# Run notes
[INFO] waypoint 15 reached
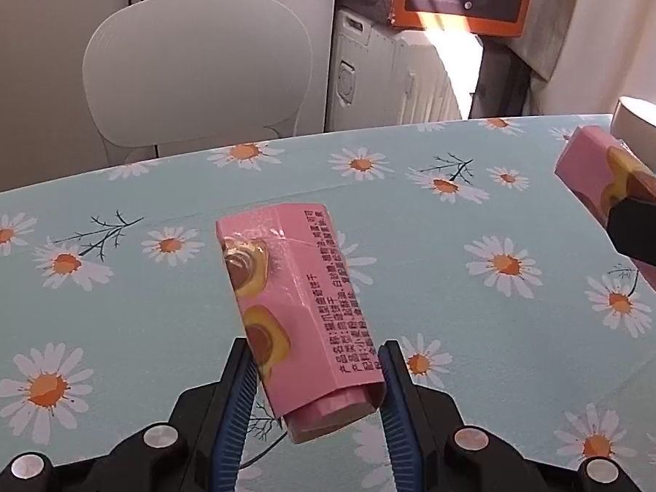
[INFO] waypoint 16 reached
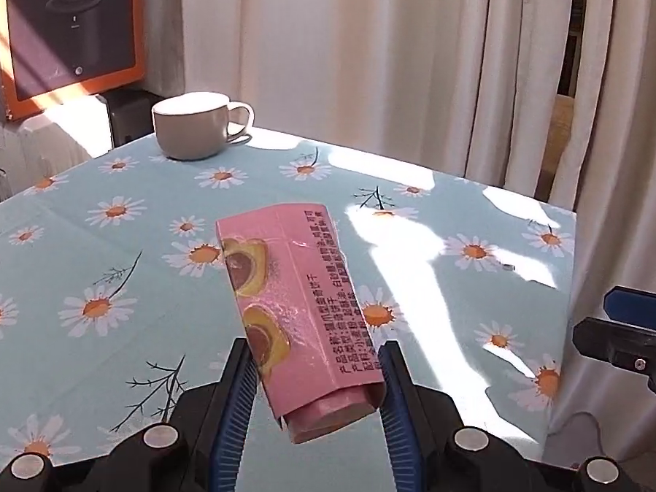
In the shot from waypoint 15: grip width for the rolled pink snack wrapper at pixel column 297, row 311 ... 2.9 centimeters.
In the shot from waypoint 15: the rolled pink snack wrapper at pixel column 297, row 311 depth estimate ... 10.6 centimeters.
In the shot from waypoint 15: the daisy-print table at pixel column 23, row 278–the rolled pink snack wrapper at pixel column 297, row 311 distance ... 24.5 centimeters.
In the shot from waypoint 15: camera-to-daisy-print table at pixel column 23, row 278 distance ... 25.8 centimeters.
